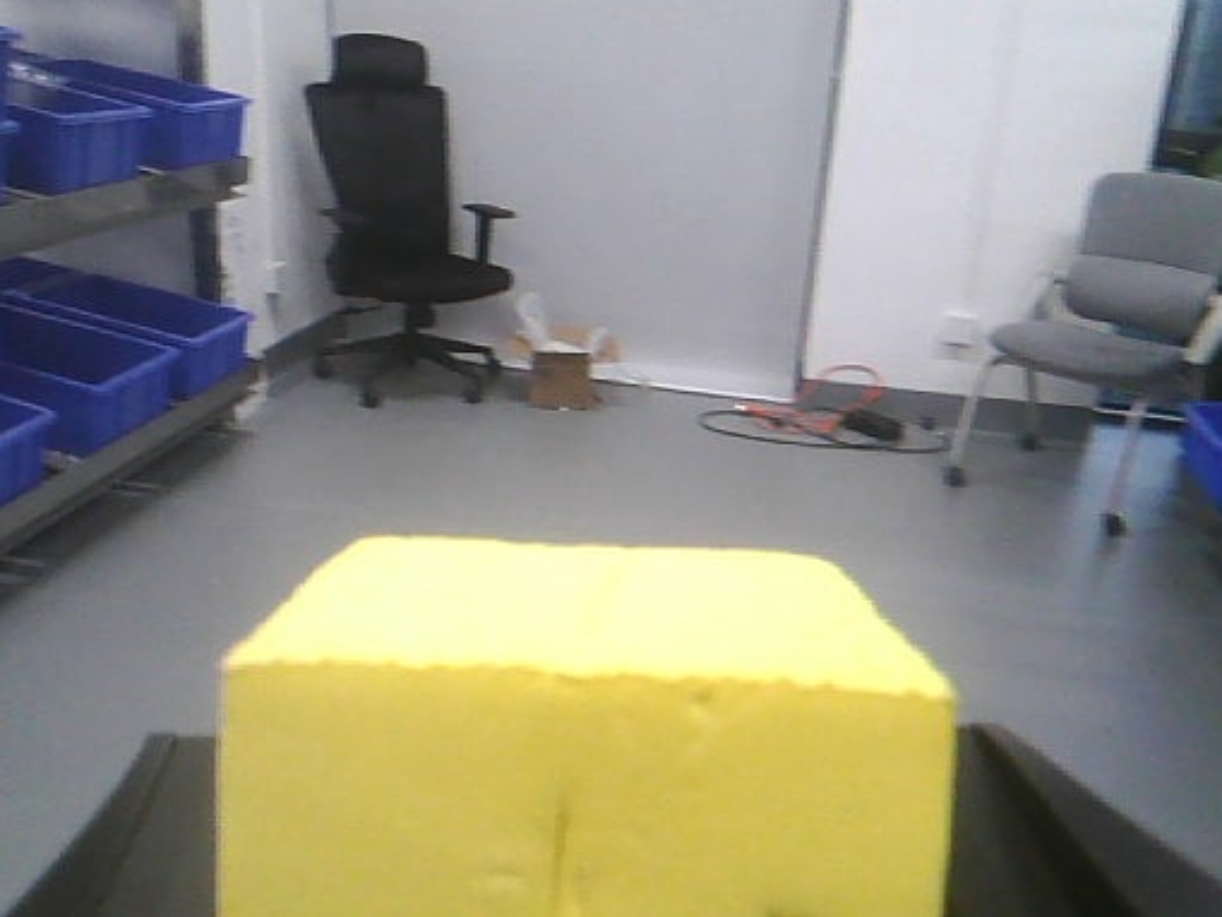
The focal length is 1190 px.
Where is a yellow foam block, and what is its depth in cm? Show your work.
Position in the image: (586, 814)
Edge pixels: (222, 819), (947, 819)
Span in pixels = 947 - 222 = 725 px
Actual span ≈ 5.0 cm
Depth = focal length · actual span / span in pixels = 1190 · 5.0 / 725 = 8.2 cm
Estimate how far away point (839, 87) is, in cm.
337.5
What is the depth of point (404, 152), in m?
3.525
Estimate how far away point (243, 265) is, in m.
3.278
